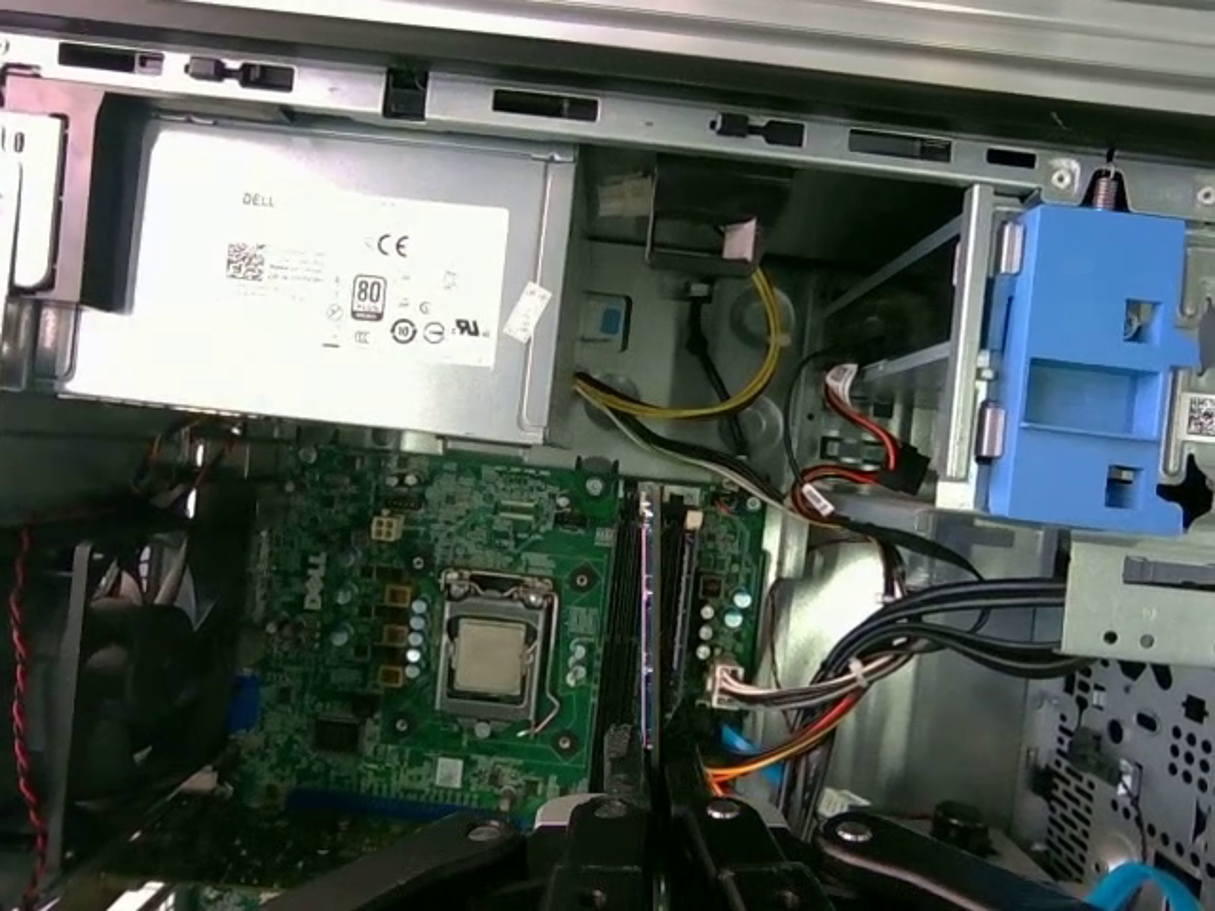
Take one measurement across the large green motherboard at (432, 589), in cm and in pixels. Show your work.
Actual size ≈ 16.4 cm
Edges: (406, 813), (449, 456)
Size in the image = √((449 - 406)² + (813 - 456)²) = 360 px
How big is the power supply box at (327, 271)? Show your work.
Actual size ≈ 11.6 cm
Edges: (131, 250), (558, 297)
Size in the image = √((558 - 131)² + (297 - 250)²) = 430 px
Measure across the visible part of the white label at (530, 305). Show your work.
Actual size ≈ 1.5 cm
Edges: (514, 336), (541, 286)
Size in the image = √((541 - 514)² + (336 - 286)²) = 57 px
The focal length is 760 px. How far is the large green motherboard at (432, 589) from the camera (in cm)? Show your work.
Distance from the camera = focal length × actual size / size in the image = 760 × 16.4 / 360 = 34.6 cm
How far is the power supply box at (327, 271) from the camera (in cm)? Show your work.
Distance from the camera = focal length × actual size / size in the image = 760 × 11.6 / 430 = 20.5 cm
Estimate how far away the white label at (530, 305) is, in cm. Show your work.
Distance from the camera = focal length × actual size / size in the image = 760 × 1.5 / 57 = 20.0 cm
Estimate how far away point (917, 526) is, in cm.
21.0
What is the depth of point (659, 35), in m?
0.183
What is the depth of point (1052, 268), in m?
0.189
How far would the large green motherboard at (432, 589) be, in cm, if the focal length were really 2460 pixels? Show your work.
Distance from the camera = focal length × actual size / size in the image = 2460 × 16.4 / 360 = 112.1 cm
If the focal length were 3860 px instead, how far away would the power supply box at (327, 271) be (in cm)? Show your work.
Distance from the camera = focal length × actual size / size in the image = 3860 × 11.6 / 430 = 104.1 cm
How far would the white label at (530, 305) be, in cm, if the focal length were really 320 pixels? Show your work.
Distance from the camera = focal length × actual size / size in the image = 320 × 1.5 / 57 = 8.4 cm
